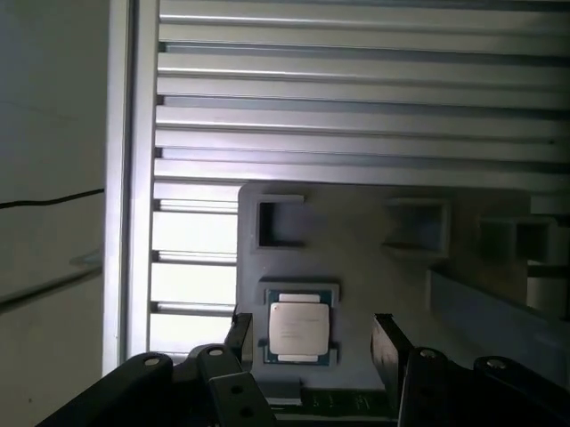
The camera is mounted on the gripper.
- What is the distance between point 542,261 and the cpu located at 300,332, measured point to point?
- 16.7 centimetres.
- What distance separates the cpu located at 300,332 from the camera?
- 24.9 centimetres.
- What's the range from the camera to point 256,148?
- 26.7 centimetres.
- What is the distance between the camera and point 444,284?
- 23.6 centimetres.
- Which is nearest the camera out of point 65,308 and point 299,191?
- Point 299,191.
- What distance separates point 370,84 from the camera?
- 26.4 centimetres.
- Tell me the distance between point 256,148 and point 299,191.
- 4.7 centimetres.
